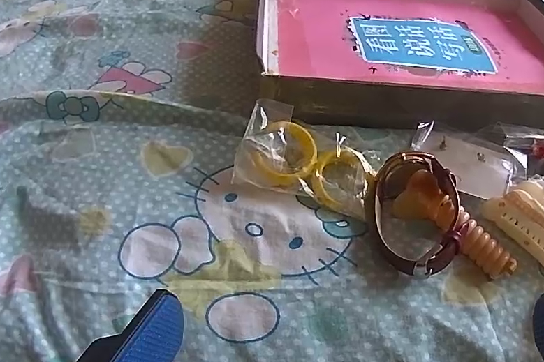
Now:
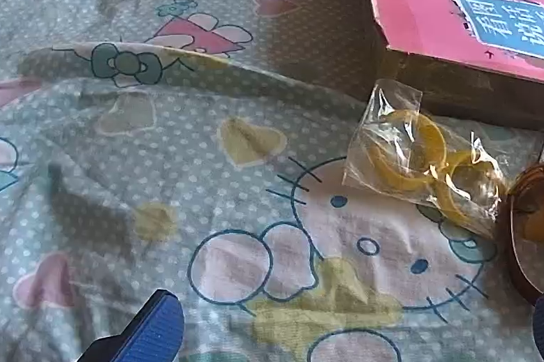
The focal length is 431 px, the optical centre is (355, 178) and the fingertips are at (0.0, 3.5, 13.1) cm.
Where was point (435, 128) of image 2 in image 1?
[306, 133]
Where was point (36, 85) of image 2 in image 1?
[5, 127]
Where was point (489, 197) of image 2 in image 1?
[357, 184]
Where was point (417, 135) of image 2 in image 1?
[289, 140]
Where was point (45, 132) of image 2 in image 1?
[13, 163]
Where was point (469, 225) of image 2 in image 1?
[340, 209]
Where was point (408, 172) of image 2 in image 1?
[283, 170]
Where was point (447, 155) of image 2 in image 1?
[316, 153]
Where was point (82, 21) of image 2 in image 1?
[39, 75]
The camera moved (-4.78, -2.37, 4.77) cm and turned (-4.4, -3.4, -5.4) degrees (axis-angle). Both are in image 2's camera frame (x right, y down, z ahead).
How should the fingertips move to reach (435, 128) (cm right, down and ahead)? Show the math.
Same point in image 1: (306, 133)
Lens distortion: small
Without the rotation = (306, 133) rotated by (4.4, 3.4, 5.4) degrees = (337, 96)
Parallax in x = 337 - 435 = -98 px
Pixels from centre = 337 - 355 = -18 px
Depth = (focal length × move right - pixels from centre × move ahead) / parallax = (431 × (-4.78) - (-18) × 4.77) / (-98) = (-2060.18 - (-85.86)) / (-98) = -1974.32 / (-98) = 20.1 cm
Right of the camera = (x - centre x) × depth / focal length = (435 - 355) × 20.1 / 431 = 3.7 cm
Down from the camera = (y - centre y) × depth / focal length = (128 - 178) × 20.1 / 431 = -2.3 cm
Offset = (right, down, depth) - fingertips = (3.7, -2.3, 20.1) - (0.0, 3.5, 13.1) = (3.7, -5.8, 7.0) cm
Between the fingers? no
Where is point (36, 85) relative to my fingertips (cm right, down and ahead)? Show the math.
Same point in image 1: (5, 127)
Lens distortion: too large to triangulate
Estimated depth ≈ 18.6 cm
Right of the camera ≈ -17.6 cm
Down from the camera ≈ -5.2 cm
Offset = (right, down, depth) - fingertips = (-17.6, -5.2, 18.6) - (0.0, 3.5, 13.1) = (-17.6, -8.7, 5.5) cm
Between the fingers? no
